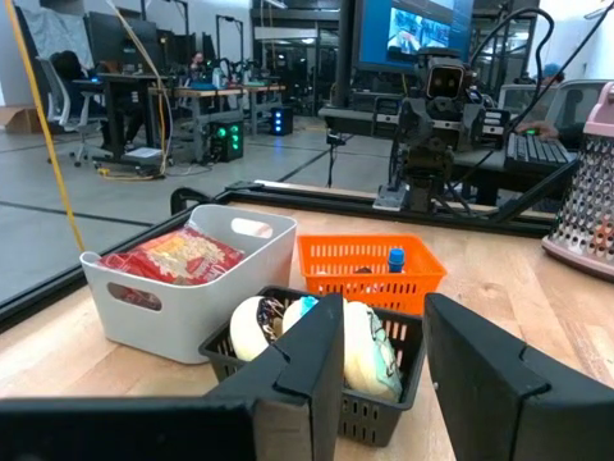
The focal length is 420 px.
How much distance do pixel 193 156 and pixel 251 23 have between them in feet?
5.86

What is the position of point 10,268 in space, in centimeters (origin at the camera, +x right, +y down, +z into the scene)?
(-163.0, 20.9, 242.4)

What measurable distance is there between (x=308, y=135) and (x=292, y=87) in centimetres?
76.1

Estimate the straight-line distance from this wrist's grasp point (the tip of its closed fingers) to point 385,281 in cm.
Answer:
31.9

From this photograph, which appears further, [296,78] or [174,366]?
[296,78]

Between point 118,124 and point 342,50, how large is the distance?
3859mm

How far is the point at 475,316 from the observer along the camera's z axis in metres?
0.09

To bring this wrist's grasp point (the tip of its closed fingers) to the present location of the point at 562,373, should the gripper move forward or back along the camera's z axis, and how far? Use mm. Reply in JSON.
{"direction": "back", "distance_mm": 46}

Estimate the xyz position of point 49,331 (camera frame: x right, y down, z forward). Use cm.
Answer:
(-24.7, 9.7, 41.8)

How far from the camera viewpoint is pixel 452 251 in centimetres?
61.9

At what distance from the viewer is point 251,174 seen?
4335mm

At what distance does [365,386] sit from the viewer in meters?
0.28

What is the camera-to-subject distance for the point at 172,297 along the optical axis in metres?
0.34

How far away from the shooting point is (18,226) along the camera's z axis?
3.01 m

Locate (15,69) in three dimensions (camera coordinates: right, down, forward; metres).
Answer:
(-3.632, -2.015, 5.513)

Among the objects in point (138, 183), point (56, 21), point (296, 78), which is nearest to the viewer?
point (138, 183)

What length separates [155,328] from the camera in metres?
0.37

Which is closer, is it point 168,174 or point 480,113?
point 480,113

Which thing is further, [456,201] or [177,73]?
[177,73]

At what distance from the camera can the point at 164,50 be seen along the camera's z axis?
443.7 centimetres

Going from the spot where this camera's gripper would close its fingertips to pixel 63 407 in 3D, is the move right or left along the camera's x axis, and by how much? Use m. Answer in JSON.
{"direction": "left", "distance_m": 0.041}

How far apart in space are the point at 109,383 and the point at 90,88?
15.360ft

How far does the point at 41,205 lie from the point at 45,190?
0.49m

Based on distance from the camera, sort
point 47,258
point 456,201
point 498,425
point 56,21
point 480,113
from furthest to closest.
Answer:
1. point 56,21
2. point 47,258
3. point 456,201
4. point 480,113
5. point 498,425

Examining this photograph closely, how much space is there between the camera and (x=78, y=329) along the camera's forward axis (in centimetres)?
42.0

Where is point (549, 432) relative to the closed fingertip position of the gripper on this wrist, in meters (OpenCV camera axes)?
(0.011, 0.006, -0.058)

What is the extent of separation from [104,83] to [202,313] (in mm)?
4578
